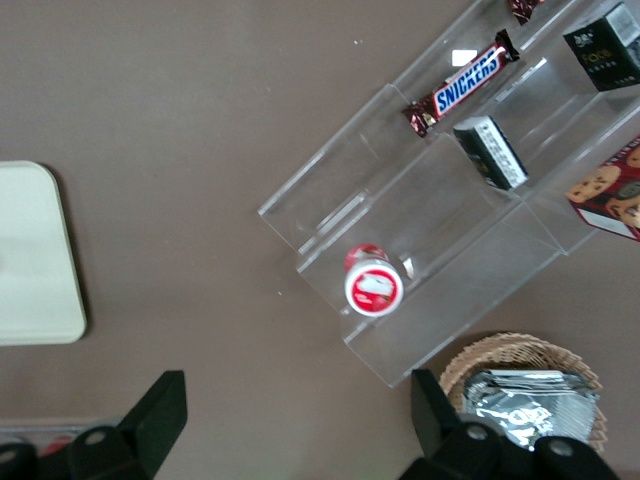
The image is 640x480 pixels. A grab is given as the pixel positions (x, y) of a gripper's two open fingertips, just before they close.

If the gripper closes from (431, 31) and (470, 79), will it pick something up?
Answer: No

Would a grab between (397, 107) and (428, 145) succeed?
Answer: No

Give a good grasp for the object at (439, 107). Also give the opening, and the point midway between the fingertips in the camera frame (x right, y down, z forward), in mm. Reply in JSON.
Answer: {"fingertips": [[445, 54], [482, 105]], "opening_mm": 76, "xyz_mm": [169, -194, 464]}

